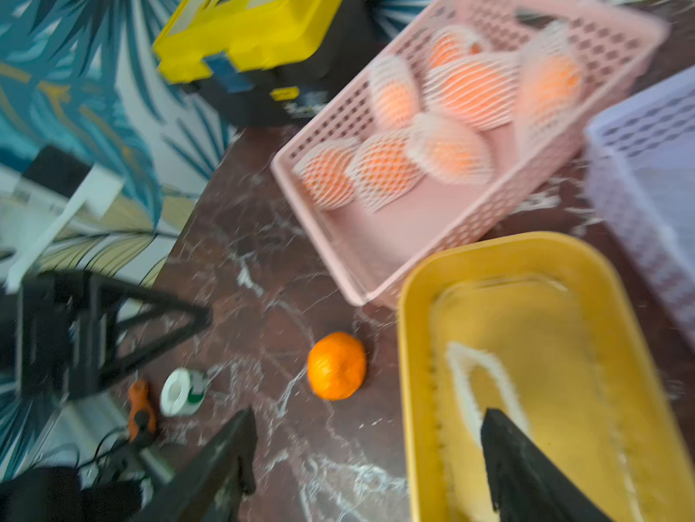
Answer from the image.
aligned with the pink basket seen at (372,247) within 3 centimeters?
no
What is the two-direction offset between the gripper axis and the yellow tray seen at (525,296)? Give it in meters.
right: 0.153 meters, down: 0.071 meters
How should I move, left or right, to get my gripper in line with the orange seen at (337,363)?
left
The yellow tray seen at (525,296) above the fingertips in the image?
yes
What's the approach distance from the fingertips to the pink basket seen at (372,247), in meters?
0.285 meters
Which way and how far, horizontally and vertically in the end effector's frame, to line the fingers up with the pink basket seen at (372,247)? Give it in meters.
right: 0.005 meters, down: 0.072 meters
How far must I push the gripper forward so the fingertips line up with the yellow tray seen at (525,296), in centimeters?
17.8 centimeters
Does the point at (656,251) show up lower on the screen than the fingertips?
no
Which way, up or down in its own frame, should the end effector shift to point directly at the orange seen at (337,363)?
down
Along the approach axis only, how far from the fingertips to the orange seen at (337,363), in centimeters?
15.4 centimeters
